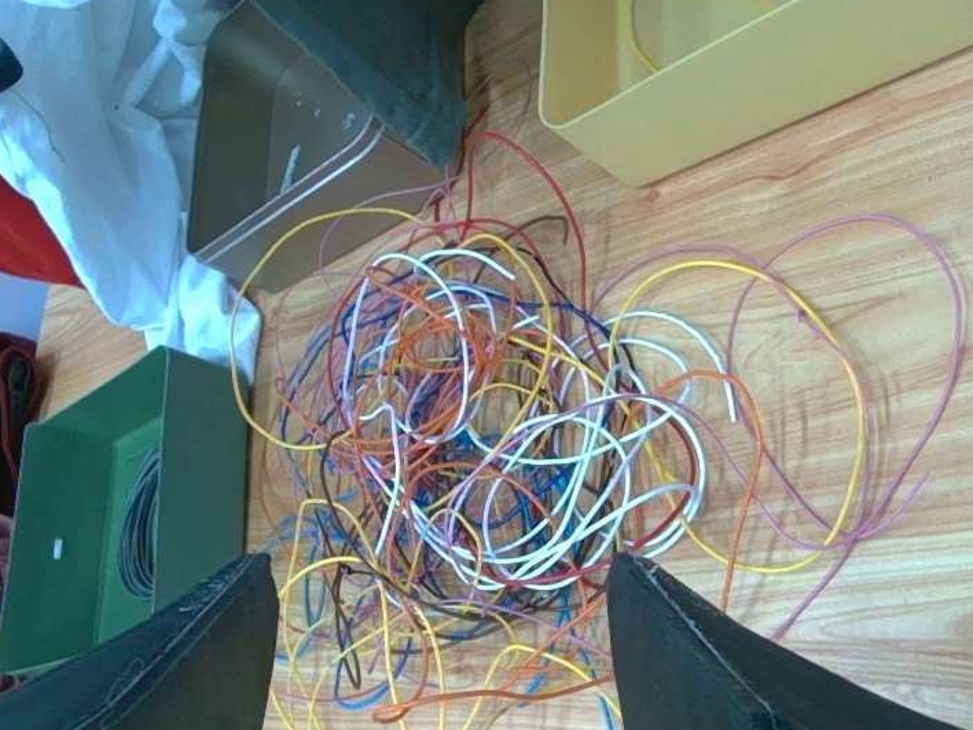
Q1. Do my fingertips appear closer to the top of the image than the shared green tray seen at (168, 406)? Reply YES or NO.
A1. NO.

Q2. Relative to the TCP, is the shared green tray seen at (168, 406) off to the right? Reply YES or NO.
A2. NO

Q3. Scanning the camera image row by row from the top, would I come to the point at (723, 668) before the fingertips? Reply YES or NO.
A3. NO.

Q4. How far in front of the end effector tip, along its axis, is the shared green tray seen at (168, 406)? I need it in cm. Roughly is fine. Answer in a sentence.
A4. Counting only the direction the gripper points, the shared green tray seen at (168, 406) is ahead of the jaw tips by 28 centimeters.

